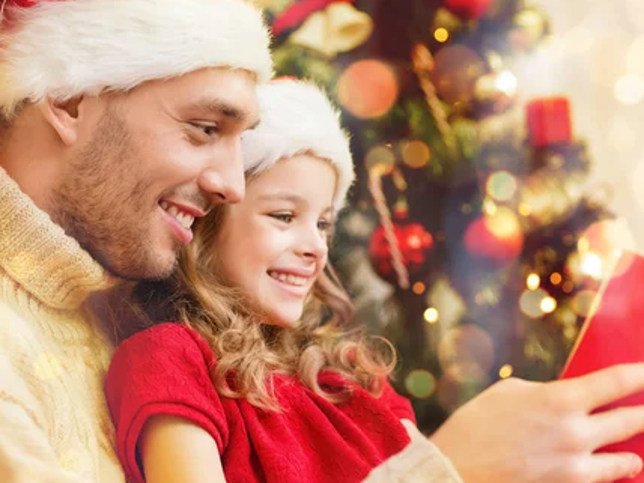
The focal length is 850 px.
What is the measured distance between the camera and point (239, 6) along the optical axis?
90cm

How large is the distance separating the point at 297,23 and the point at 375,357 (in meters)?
0.43

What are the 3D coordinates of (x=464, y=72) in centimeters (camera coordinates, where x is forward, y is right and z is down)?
(112, 19, -22)

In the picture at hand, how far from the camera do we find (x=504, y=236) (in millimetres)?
1158

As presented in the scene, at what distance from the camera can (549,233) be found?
1.14m

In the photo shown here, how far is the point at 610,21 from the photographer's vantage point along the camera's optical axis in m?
1.16

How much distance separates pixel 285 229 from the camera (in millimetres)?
937

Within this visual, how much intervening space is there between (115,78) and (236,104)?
0.41ft

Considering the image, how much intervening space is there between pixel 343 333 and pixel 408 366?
0.12 metres

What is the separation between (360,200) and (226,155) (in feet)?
0.96

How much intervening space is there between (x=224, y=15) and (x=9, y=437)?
0.46 metres

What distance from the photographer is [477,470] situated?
0.80 meters

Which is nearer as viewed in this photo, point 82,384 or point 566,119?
point 82,384

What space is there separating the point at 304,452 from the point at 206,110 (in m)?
0.37

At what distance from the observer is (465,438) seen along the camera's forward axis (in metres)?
0.83

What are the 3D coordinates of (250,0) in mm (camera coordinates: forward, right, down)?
(939, -79, -268)

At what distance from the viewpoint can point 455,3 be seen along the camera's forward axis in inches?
43.6

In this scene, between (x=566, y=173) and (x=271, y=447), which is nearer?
(x=271, y=447)

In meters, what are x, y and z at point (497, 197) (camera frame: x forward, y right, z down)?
(1.16, 0.24, -0.06)

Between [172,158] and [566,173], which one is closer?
[172,158]

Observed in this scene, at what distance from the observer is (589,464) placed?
83cm
